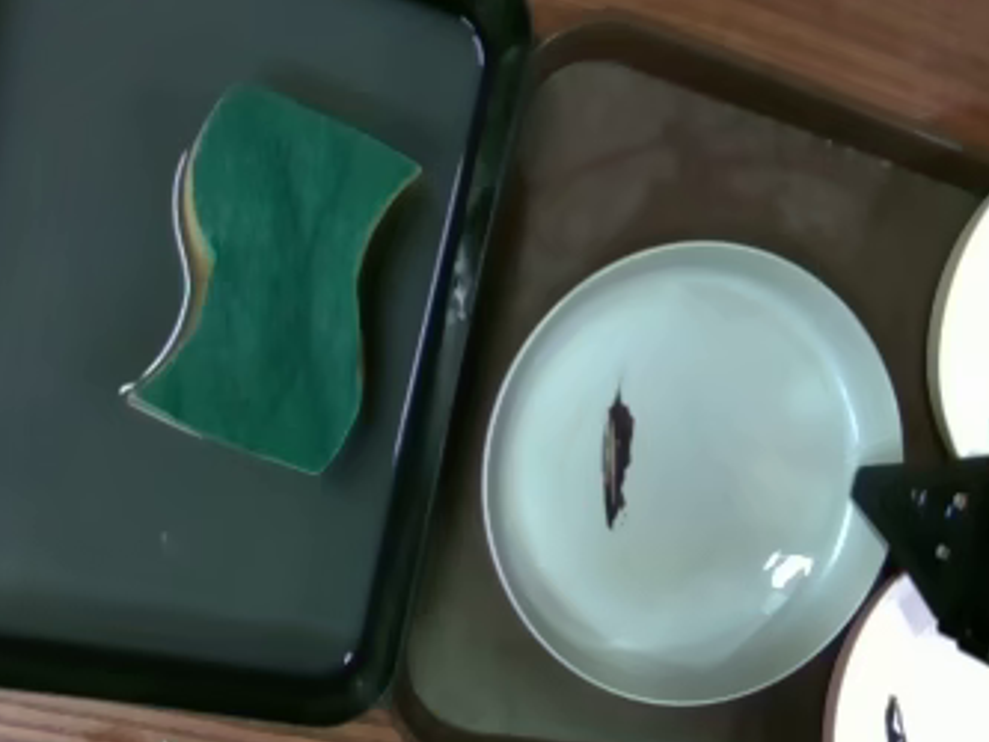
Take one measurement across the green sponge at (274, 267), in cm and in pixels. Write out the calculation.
True size ≈ 11.3 cm
Opposite edges: (230, 443), (314, 112)
Size in pixels = √((314 − 230)² + (443 − 112)²) = 341 px
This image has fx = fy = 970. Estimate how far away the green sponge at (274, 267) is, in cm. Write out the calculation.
Distance = focal length × true size / size in pixels = 970 × 11.3 / 341 = 32.1 cm
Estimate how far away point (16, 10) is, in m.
0.313
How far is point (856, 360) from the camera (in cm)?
40.6
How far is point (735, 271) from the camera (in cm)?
39.1
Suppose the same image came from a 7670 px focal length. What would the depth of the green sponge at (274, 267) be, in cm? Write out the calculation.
Distance = focal length × true size / size in pixels = 7670 × 11.3 / 341 = 254.2 cm
